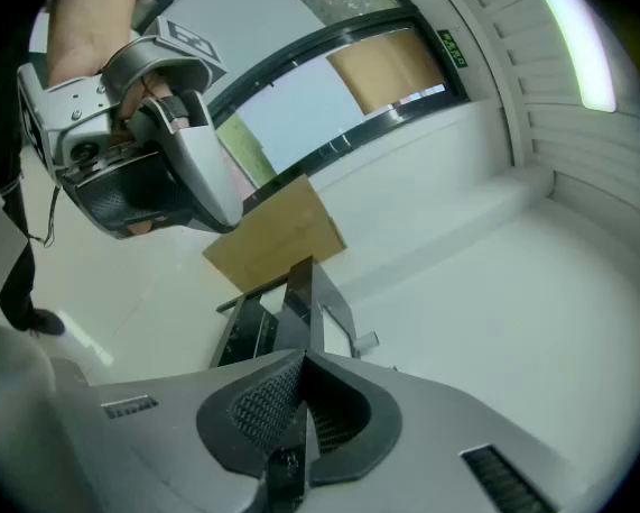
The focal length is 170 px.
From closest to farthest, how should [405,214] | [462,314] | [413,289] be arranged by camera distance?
[462,314], [413,289], [405,214]

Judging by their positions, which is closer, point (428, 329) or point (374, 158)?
point (428, 329)

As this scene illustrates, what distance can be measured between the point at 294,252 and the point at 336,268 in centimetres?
38.3

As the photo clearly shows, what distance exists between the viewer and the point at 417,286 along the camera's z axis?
107.7 cm

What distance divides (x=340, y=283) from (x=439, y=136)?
1539 mm

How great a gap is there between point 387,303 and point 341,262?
0.518 m

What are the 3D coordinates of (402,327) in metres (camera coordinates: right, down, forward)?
(0.507, 0.421, 0.931)

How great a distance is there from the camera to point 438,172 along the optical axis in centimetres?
120.9

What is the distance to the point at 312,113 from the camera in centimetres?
146.9

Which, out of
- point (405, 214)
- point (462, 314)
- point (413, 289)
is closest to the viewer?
point (462, 314)

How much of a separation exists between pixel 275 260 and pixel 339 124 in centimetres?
150.5

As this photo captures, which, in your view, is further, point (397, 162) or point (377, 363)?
point (397, 162)

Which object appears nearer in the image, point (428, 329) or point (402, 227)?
point (428, 329)

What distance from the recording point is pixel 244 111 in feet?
4.767

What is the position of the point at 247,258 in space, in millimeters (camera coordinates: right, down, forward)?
(-588, 15, 1293)

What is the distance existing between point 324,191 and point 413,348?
4.186 ft

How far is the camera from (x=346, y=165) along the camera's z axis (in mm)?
1329

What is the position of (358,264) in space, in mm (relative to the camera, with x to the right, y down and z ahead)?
(296, 60, 1303)

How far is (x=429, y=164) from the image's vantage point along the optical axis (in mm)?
1210

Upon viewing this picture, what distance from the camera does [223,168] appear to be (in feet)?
0.326

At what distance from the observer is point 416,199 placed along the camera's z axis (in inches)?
51.32

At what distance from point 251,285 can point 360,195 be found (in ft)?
3.977

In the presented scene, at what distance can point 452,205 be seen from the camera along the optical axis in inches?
45.22
